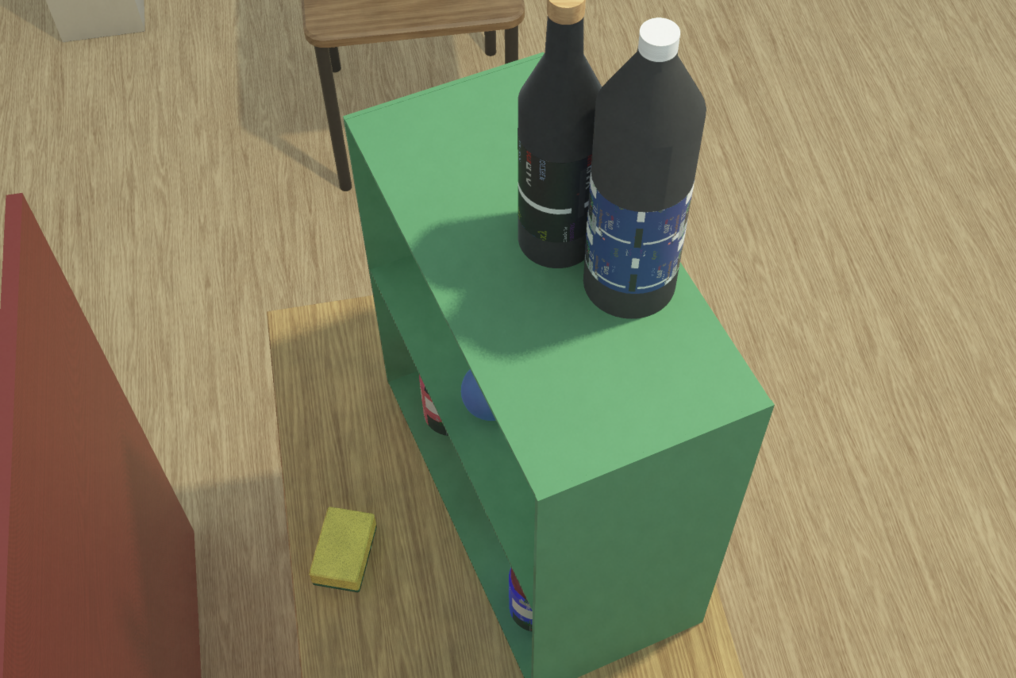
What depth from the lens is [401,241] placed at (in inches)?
59.17

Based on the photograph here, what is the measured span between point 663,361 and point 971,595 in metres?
1.404

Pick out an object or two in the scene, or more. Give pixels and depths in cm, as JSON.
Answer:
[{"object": "sponge", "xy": [343, 549], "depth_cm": 156.4}]

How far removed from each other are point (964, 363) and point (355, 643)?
1543mm

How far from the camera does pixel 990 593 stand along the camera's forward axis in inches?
89.33

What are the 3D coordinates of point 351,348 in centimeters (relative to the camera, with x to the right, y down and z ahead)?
(-22.3, 1.4, 177.3)

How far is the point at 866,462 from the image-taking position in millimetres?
2420

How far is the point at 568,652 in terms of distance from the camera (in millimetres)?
1417

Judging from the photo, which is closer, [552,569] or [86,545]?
[552,569]

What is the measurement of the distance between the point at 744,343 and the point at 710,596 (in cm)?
116.8

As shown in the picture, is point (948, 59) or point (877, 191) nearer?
point (877, 191)

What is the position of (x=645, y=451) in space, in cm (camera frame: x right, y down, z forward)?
(11.9, 9.7, 108.3)

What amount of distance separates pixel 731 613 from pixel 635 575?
1.013m

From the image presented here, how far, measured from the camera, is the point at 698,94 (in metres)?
0.980

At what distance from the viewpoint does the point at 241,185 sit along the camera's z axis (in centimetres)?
282.5

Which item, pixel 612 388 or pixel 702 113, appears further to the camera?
pixel 612 388

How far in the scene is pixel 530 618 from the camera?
4.890ft

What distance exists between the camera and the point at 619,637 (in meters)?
1.450
